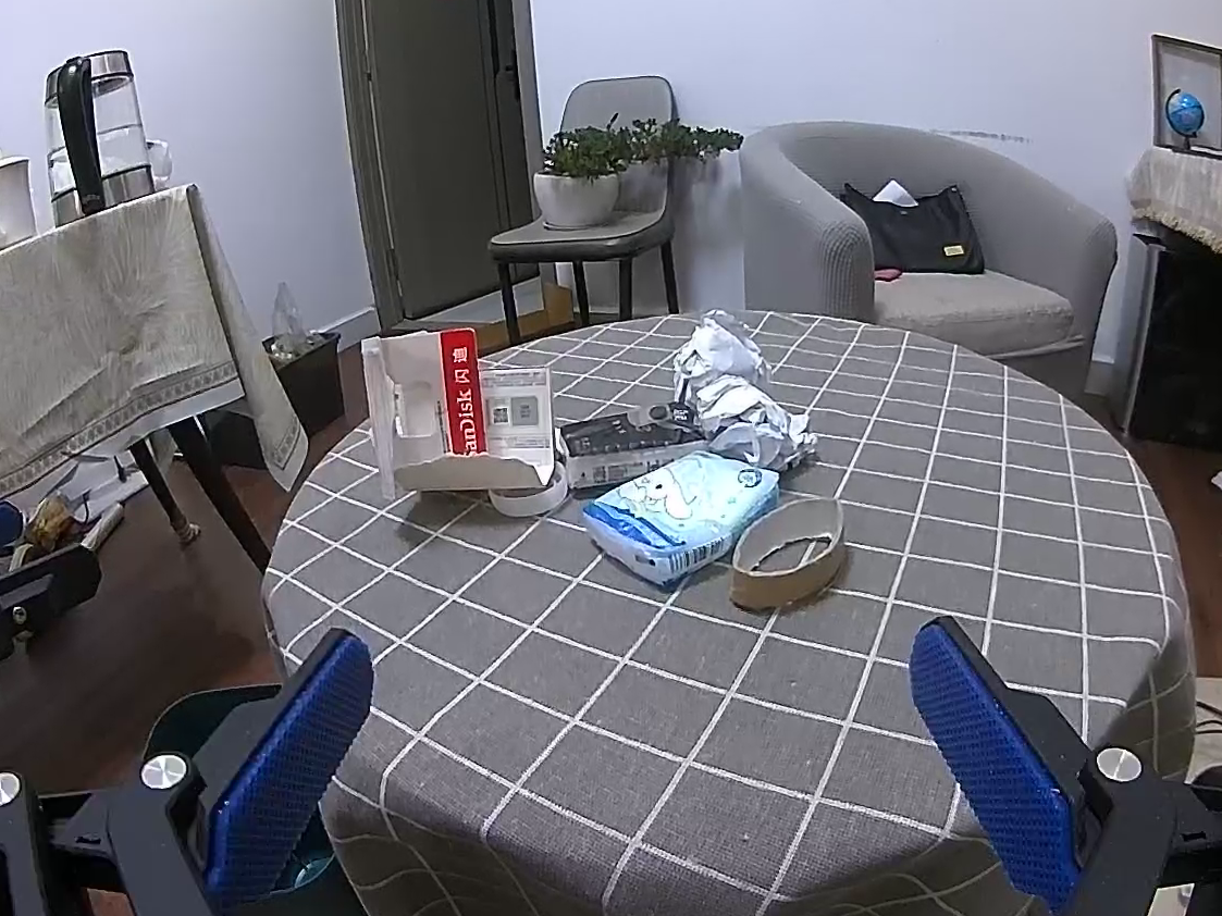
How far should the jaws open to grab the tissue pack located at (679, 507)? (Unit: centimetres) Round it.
about 8 centimetres
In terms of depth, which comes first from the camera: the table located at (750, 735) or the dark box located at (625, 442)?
the table
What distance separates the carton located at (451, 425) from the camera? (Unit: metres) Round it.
about 0.33 metres
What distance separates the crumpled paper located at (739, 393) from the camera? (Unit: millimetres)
about 319 millimetres
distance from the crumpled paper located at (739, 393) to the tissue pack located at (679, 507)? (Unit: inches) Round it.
about 3 inches
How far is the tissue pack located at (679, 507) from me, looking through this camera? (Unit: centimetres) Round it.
about 29 centimetres
